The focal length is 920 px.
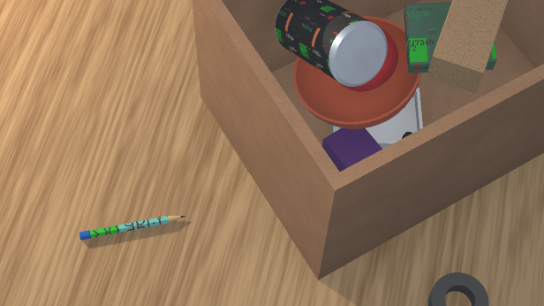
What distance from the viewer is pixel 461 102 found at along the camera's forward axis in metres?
1.08

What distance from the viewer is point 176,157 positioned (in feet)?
3.41

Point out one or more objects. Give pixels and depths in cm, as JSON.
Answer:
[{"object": "can", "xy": [331, 38], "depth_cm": 87.6}, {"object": "box", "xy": [472, 26], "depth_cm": 89.2}]

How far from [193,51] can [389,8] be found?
0.800ft

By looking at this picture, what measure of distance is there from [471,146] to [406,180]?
7.6 centimetres

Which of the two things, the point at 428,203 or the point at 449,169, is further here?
the point at 428,203

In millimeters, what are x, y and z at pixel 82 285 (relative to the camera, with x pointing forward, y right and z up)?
(968, -197, -138)

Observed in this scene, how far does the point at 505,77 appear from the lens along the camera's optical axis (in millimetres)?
1095

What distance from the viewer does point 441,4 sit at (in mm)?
955

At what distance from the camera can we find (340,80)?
890 millimetres

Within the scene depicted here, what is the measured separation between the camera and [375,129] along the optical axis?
3.460 feet

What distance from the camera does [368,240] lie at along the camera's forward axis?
3.134 ft

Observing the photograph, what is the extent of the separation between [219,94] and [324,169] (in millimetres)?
237

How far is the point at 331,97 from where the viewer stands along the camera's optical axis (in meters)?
1.03

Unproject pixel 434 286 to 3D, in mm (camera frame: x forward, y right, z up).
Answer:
(954, 168, -139)

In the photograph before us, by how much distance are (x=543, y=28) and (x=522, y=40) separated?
5.1cm
